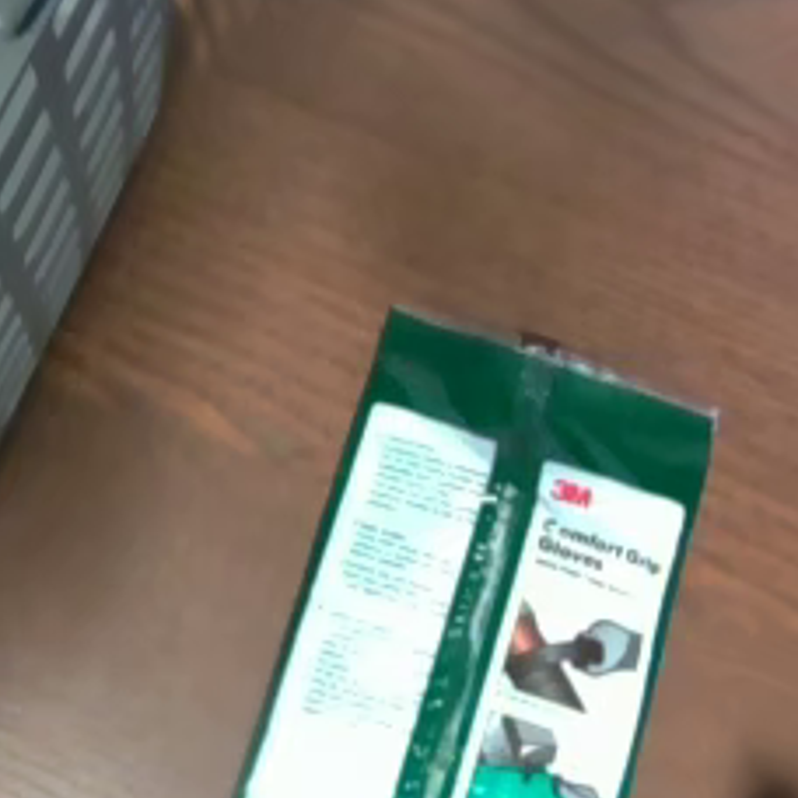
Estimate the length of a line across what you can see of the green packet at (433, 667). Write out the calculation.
Actual span ~ 13.5 cm
Edges: (295, 624), (642, 734)
Span in pixels = sqrt((642 - 295)**2 + (734 - 624)**2) = 364 px
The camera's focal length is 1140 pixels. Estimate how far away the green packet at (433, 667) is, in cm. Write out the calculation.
Distance from the camera = focal length * actual span / span in pixels = 1140 * 13.5 / 364 = 42.3 cm
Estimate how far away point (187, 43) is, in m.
0.483
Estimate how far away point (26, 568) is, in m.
0.423
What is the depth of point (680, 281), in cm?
47.6
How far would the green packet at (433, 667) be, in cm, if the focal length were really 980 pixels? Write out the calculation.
Distance from the camera = focal length * actual span / span in pixels = 980 * 13.5 / 364 = 36.3 cm
